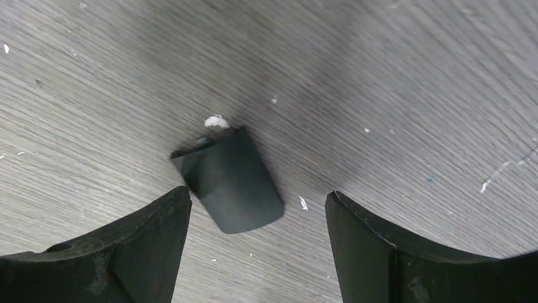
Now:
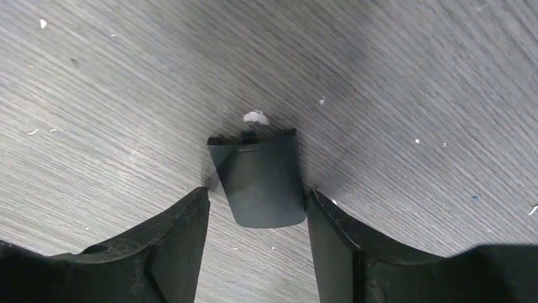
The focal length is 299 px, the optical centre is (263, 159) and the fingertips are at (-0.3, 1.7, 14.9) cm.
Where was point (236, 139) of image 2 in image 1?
[199, 144]
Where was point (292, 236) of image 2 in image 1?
[267, 240]
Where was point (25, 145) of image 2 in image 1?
out of view
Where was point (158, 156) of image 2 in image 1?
[127, 169]
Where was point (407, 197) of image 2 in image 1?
[369, 187]
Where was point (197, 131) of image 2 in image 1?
[162, 140]
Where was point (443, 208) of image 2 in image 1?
[404, 195]
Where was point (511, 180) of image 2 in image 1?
[457, 160]
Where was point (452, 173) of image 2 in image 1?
[405, 159]
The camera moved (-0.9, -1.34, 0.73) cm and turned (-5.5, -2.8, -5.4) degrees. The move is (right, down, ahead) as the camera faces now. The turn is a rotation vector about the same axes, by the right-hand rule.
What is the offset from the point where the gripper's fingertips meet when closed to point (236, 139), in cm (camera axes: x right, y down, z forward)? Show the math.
Same point in image 1: (199, 144)
Lens distortion: small
With the camera's turn undone = (199, 144) rotated by (5.5, 2.8, 5.4) degrees = (217, 110)
Shift in y = 110 − 139 = -29 px
Pixels from centre = 110 − 159 = -49 px
Depth = (focal length × move down − pixels from centre × move ahead) ÷ shift = (299 × (-1.34) − (-49) × 0.73) ÷ (-29) = (-400.66 − (-35.77)) ÷ (-29) = -364.89 ÷ (-29) = 12.6 cm
Right of the camera = (x − centre x) × depth ÷ focal length = (236 − 263) × 12.6 ÷ 299 = -1.1 cm
Down from the camera = (y − centre y) × depth ÷ focal length = (139 − 159) × 12.6 ÷ 299 = -0.8 cm
From the fingertips = (right, down, depth) − fingertips = (-1.1, -0.8, 12.6) − (-0.3, 1.7, 14.9) = (-0.8, -2.5, -2.3) cm
Between the fingers? no
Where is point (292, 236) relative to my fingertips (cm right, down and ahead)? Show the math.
Same point in image 1: (267, 240)
Lens distortion: small
With the camera's turn undone = (267, 240) rotated by (5.5, 2.8, 5.4) degrees = (275, 211)
Shift in y = 211 − 236 = -25 px
Pixels from centre = 211 − 159 = 52 px
Depth = (focal length × move down − pixels from centre × move ahead) ÷ shift = (299 × (-1.34) − 52 × 0.73) ÷ (-25) = (-400.66 − 37.96) ÷ (-25) = -438.62 ÷ (-25) = 17.5 cm
Right of the camera = (x − centre x) × depth ÷ focal length = (292 − 263) × 17.5 ÷ 299 = 1.7 cm
Down from the camera = (y − centre y) × depth ÷ focal length = (236 − 159) × 17.5 ÷ 299 = 4.5 cm
From the fingertips = (right, down, depth) − fingertips = (1.7, 4.5, 17.5) − (-0.3, 1.7, 14.9) = (2.0, 2.8, 2.6) cm
Between the fingers? no
